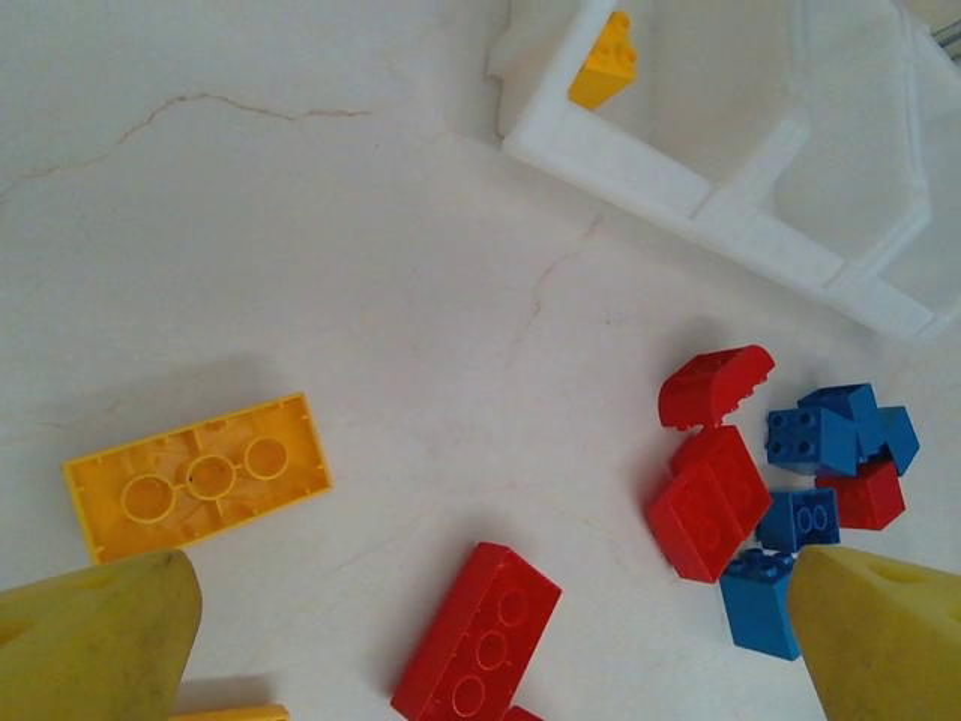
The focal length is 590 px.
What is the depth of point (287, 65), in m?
0.218
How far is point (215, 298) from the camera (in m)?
0.192
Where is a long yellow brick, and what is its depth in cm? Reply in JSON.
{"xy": [195, 478], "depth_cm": 16.3}
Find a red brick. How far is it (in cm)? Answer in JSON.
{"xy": [478, 631], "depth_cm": 20.3}
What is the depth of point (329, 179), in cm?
22.0
